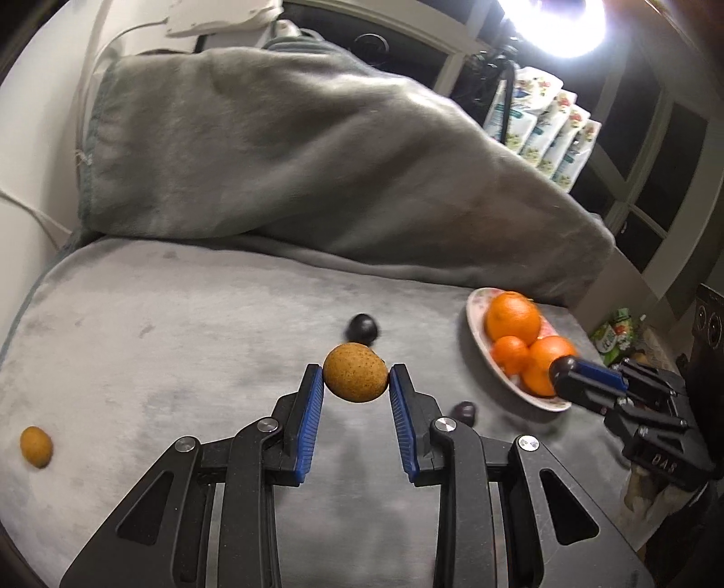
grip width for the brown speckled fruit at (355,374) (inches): 1.1
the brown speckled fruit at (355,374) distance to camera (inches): 4.4
